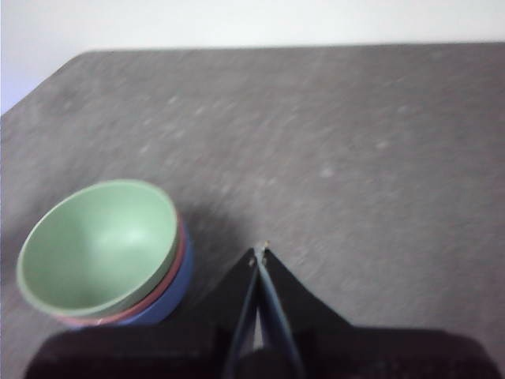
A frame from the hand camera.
Question: how much further forward from the jaw tips to the green bowl at x=100, y=249
I need it in m.
Answer: 0.253 meters.

Question: how much further forward from the jaw tips to the blue bowl at x=169, y=300
I need it in m.
Answer: 0.182 meters.

Question: In the gripper frame, what is the left/right and up/down move toward the blue bowl at x=169, y=300 in m?
Answer: Left 0.091 meters; down 0.165 meters.

Question: What lateral correction lines the TCP up with the green bowl at x=100, y=249 in m?
Answer: Left 0.186 meters.

